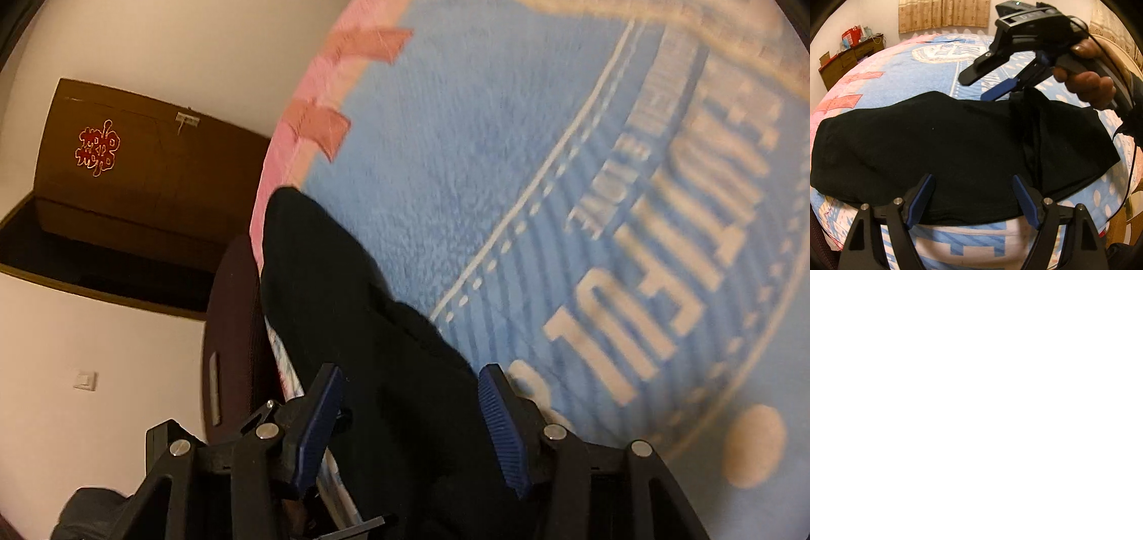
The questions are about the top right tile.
Operator: How far off is the surface at (887, 87) from whoever took this picture?
Robot: 208 mm
Operator: How far off is the bed at (926, 69) from whoever took this picture?
Robot: 264 mm
Operator: How far off is the surface at (947, 102) from whoever took this picture?
Robot: 145 mm
